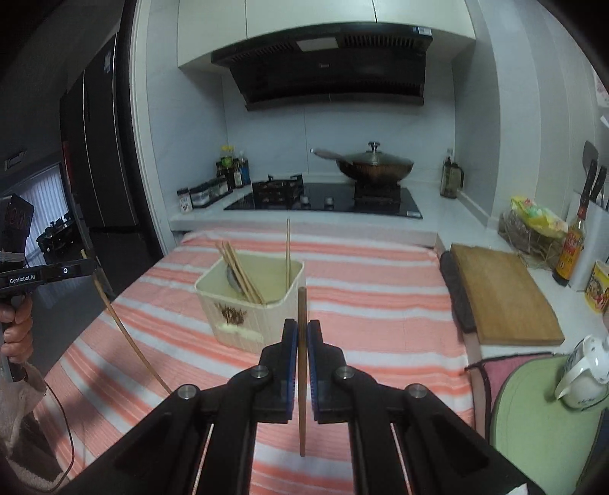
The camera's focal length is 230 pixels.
Depth of the cream utensil box seen at (267, 324) from the viewer? (Unit: centimetres) 31.7 centimeters
The striped cloth seen at (380, 305) is how far from the cream utensil box seen at (267, 324)? (Unit: centimetres) 25.0 centimeters
Where along the depth axis is the striped cloth seen at (380, 305), counting from the camera? (Unit: centimetres) 45.3 centimeters
How far would I have to move to get from the spot at (401, 365) to the spot at (174, 187) in a straight line? (Unit: centimetres) 105.1 centimeters
Which is nearer to the camera, would you say: the spot at (378, 365) or the spot at (239, 281)? the spot at (378, 365)
What is the distance between the spot at (239, 281) and the spot at (471, 378), measured point to point? (Unit: centimetres) 42.7 centimeters
